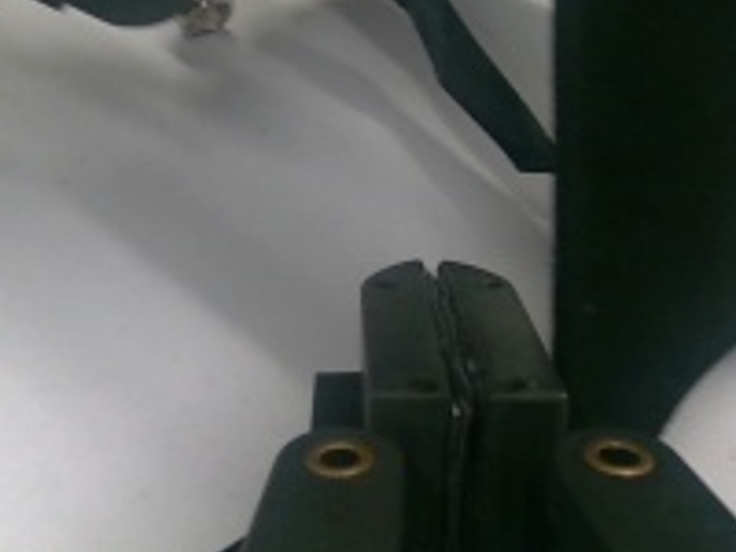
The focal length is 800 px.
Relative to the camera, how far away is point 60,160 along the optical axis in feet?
0.479

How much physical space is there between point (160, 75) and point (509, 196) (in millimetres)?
74

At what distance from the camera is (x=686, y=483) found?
6.3 cm

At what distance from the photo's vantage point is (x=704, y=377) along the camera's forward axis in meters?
0.126

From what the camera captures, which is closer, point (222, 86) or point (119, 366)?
point (119, 366)

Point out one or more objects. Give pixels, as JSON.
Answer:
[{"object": "black stand", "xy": [704, 115]}]

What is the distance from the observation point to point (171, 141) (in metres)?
0.150

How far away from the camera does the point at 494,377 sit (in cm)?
7.4

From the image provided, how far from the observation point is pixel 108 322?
0.416ft

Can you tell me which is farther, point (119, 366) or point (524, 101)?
point (524, 101)

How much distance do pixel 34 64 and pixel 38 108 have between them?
13 millimetres

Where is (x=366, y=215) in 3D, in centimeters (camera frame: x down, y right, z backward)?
(-1.1, 0.0, -14.2)

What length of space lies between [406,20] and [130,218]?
2.98 inches

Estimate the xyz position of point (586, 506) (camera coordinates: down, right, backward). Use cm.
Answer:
(1.8, 1.7, -6.1)

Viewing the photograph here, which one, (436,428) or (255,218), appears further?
(255,218)

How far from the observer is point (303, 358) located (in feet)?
0.409

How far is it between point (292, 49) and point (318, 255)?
5.3 cm

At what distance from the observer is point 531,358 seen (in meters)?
0.077
